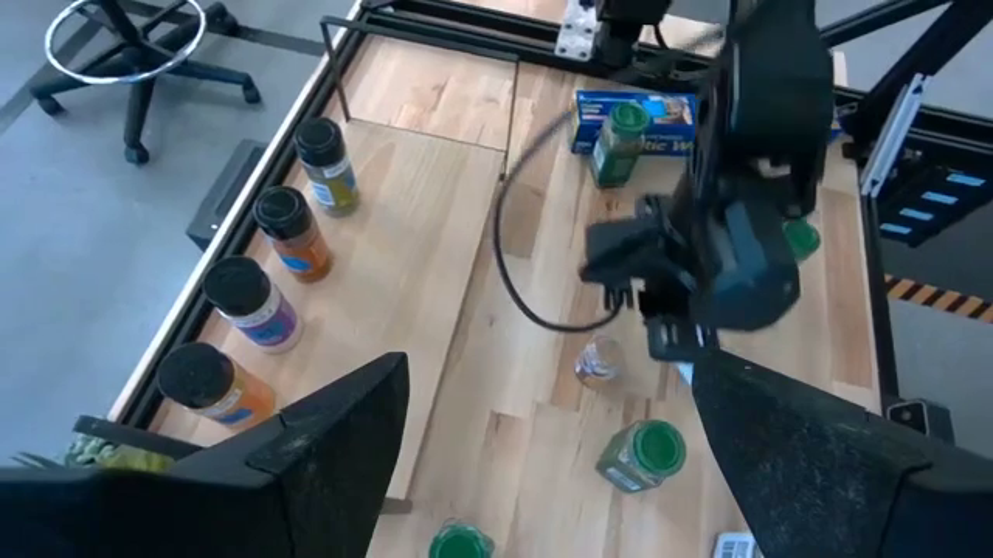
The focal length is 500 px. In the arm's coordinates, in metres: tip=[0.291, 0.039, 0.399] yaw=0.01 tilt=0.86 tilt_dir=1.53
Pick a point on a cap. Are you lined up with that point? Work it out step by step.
Cap: pixel (194, 369)
Where the gripper would land if it went straight down: (490, 516)
Offset right in the picture ≈ -0.215 m
Offset up in the picture ≈ 0.082 m
Picture right, in the arm's axes = (cos(yaw), sin(yaw)) = (cos(0.01), sin(0.01)) = (1.000, 0.010)
Picture up, in the arm's axes = (-sin(yaw), cos(yaw)) = (-0.010, 1.000)
Move = offset right × picture right + offset up × picture up = -0.215 × (1.000, 0.010) + 0.082 × (-0.010, 1.000) = (-0.216, 0.080) m
New position = tip + move = (0.291, 0.039) + (-0.216, 0.080) = (0.075, 0.119) m
Distance to move = √((-0.216)² + 0.080²) = 0.230 m
Lined up (within 0.02 m)? 0.230 ≥ 0.02, so no
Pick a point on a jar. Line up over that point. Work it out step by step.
Jar: pixel (284, 217)
Where the gripper would land if it went straight down: (490, 516)
Offset right in the picture ≈ -0.179 m
Offset up in the picture ≈ 0.217 m
Picture right, in the arm's axes = (cos(yaw), sin(yaw)) = (cos(0.01), sin(0.01)) = (1.000, 0.010)
Picture up, in the arm's axes = (-sin(yaw), cos(yaw)) = (-0.010, 1.000)
Move = offset right × picture right + offset up × picture up = -0.179 × (1.000, 0.010) + 0.217 × (-0.010, 1.000) = (-0.181, 0.215) m
New position = tip + move = (0.291, 0.039) + (-0.181, 0.215) = (0.110, 0.254) m
Distance to move = √((-0.181)² + 0.215²) = 0.281 m
Lined up before the move (within 0.02 m)? 0.281 ≥ 0.02, so no
